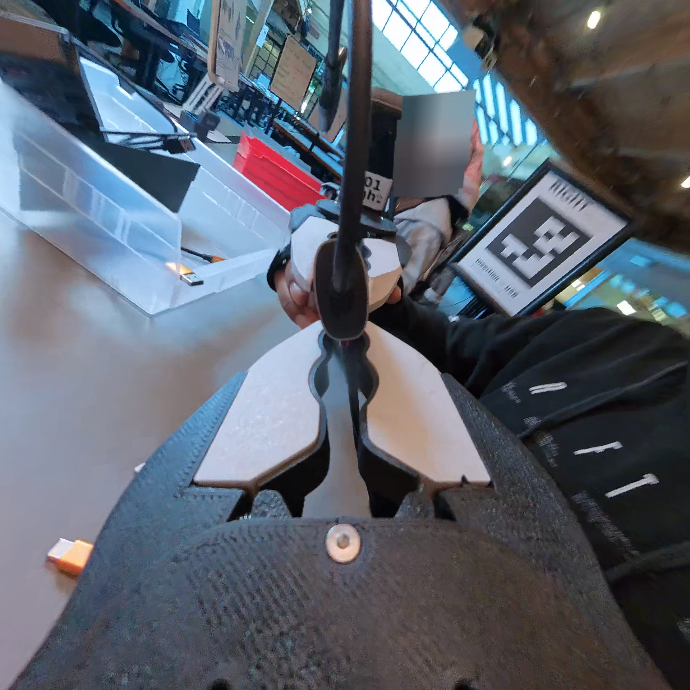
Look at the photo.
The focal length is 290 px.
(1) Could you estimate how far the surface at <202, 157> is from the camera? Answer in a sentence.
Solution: The range from the camera to the surface at <202, 157> is 15.0 in.
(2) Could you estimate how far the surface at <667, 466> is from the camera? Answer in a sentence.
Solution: The range from the camera to the surface at <667, 466> is 9.1 in.
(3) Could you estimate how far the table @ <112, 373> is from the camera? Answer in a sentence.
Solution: The range from the camera to the table @ <112, 373> is 8.1 in.
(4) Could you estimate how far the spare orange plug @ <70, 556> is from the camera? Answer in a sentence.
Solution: The range from the camera to the spare orange plug @ <70, 556> is 5.2 in.
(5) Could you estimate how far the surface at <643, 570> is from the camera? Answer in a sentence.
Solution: The range from the camera to the surface at <643, 570> is 7.9 in.
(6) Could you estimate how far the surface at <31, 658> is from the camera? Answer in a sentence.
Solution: The range from the camera to the surface at <31, 658> is 4.4 in.
